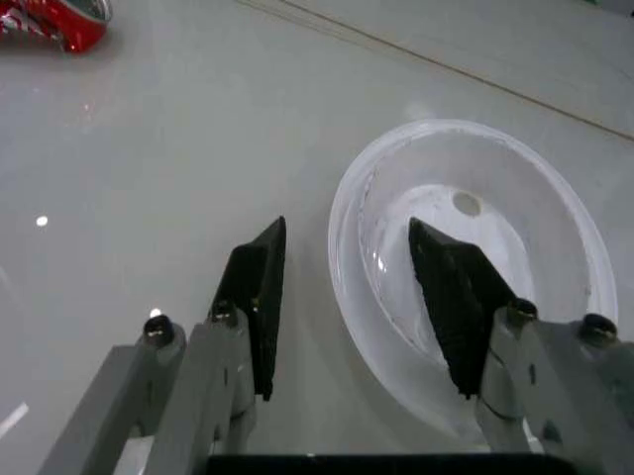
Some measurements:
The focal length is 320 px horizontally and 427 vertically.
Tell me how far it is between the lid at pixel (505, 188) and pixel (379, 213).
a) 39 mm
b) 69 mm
b) 69 mm
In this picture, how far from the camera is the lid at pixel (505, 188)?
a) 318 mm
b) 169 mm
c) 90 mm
b) 169 mm
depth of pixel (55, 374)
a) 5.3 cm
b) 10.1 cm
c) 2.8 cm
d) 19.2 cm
b) 10.1 cm
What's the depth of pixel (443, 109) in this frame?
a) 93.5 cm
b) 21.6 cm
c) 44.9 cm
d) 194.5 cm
b) 21.6 cm
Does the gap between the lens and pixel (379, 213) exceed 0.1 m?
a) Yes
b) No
a) Yes
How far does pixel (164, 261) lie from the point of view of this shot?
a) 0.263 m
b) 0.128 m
b) 0.128 m
